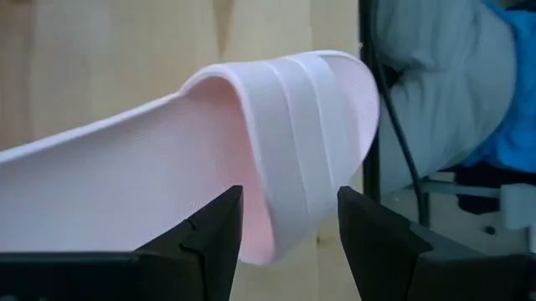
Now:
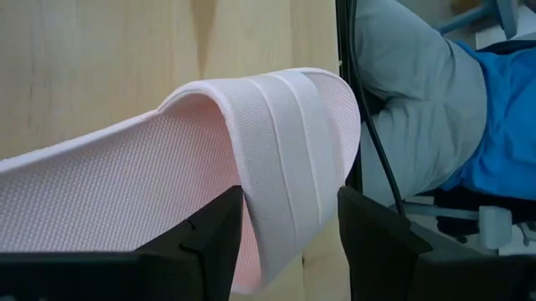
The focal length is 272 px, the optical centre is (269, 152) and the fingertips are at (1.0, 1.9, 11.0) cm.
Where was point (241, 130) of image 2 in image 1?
[257, 115]
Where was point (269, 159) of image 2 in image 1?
[283, 144]
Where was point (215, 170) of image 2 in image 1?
[234, 152]
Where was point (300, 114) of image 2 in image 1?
[315, 99]
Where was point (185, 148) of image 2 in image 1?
[205, 130]
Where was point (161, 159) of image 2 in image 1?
[181, 141]
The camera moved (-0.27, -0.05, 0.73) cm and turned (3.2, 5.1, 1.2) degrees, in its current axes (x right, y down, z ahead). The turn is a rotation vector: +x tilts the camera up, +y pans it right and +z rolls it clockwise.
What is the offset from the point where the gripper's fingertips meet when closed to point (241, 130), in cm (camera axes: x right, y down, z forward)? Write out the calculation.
In image 1: (257, 115)
Lens distortion: small
With the camera's turn undone = (257, 115) rotated by (-3.2, -5.1, -1.2) degrees = (232, 131)
Shift in x = 232 - 241 = -9 px, too small to triangulate
Depth ≈ 10.5 cm
Right of the camera = (x - centre x) · depth / focal length = (241 - 269) · 10.5 / 272 = -1.1 cm
Down from the camera = (y - centre y) · depth / focal length = (130 - 152) · 10.5 / 272 = -0.8 cm
From the fingertips = (right, down, depth) - fingertips = (-1.1, -0.8, 10.5) - (1.0, 1.9, 11.0) = (-2.1, -2.7, -0.5) cm
Is that point where the fingertips would close? no
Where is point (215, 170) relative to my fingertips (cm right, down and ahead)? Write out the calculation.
In image 1: (234, 152)
Lens distortion: small
With the camera's turn undone = (234, 152) rotated by (-3.2, -5.1, -1.2) degrees = (209, 168)
Shift in x = 209 - 215 = -6 px, too small to triangulate
Depth ≈ 14.0 cm
Right of the camera = (x - centre x) · depth / focal length = (215 - 269) · 14.0 / 272 = -2.8 cm
Down from the camera = (y - centre y) · depth / focal length = (170 - 152) · 14.0 / 272 = 0.9 cm
From the fingertips = (right, down, depth) - fingertips = (-2.8, 0.9, 14.0) - (1.0, 1.9, 11.0) = (-3.8, -1.0, 3.0) cm
Is that point where the fingertips would close? no
